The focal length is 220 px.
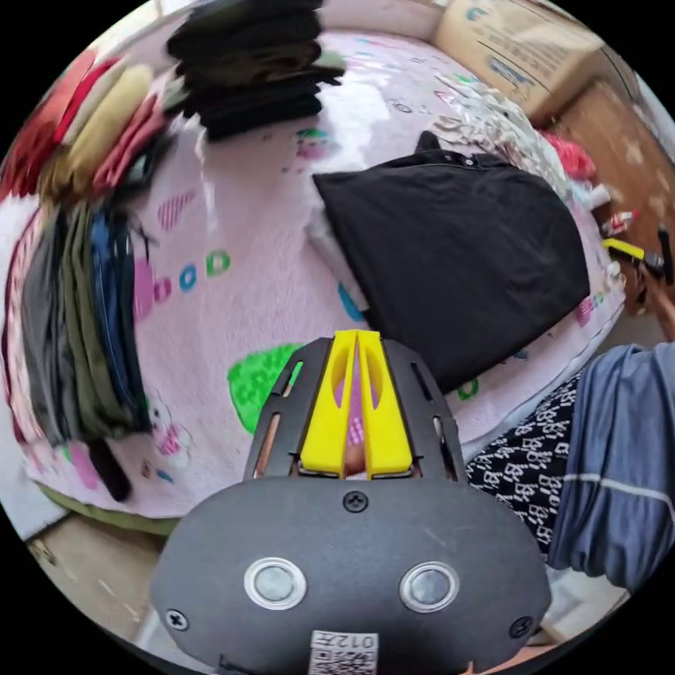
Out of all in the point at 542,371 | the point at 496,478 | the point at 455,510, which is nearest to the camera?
the point at 455,510

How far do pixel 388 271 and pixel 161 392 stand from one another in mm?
380

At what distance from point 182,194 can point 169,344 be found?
283 millimetres

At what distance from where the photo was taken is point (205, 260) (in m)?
0.289

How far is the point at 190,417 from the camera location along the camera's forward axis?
0.266 meters

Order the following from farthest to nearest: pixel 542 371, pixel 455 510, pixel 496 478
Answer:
pixel 542 371 → pixel 496 478 → pixel 455 510

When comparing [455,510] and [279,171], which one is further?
[279,171]

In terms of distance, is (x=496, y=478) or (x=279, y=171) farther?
(x=279, y=171)

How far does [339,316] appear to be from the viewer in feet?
0.994

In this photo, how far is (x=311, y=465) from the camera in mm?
62

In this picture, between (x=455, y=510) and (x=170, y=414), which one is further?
(x=170, y=414)

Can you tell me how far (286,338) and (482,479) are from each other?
0.363 m

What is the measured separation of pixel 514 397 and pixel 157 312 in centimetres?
62.6

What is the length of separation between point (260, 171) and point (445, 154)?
0.354m

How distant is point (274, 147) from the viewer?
32.2 cm

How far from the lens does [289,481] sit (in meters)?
0.051

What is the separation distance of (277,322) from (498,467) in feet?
1.273

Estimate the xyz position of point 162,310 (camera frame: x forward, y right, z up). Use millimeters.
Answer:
(277, -275, 41)

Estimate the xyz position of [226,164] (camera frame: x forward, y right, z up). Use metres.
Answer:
(0.311, -0.220, 0.330)

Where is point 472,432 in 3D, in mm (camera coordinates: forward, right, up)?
(292, 216, -155)

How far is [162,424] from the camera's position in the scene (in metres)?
0.261

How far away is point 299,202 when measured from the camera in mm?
313

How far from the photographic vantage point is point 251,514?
0.141 ft
